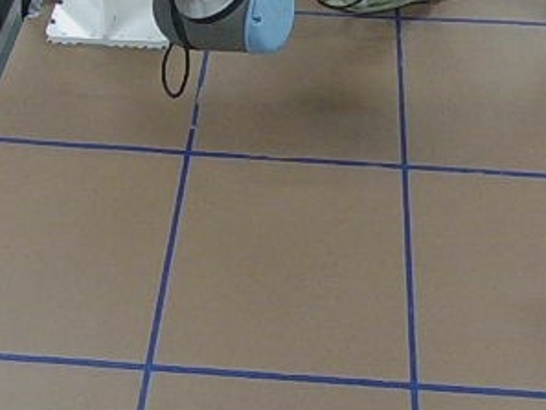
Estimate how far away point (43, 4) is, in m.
1.466
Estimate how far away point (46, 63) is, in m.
1.385
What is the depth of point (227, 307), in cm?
107.8
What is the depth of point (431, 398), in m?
0.997
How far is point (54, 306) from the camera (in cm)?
108.0
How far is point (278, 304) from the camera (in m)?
1.083
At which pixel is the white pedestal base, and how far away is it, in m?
(113, 2), 1.405 m
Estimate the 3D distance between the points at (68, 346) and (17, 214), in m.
0.274
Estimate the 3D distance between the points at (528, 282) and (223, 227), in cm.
51.2
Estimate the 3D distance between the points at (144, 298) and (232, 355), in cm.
17.4
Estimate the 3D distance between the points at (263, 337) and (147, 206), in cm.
31.5
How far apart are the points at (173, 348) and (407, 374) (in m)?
0.355
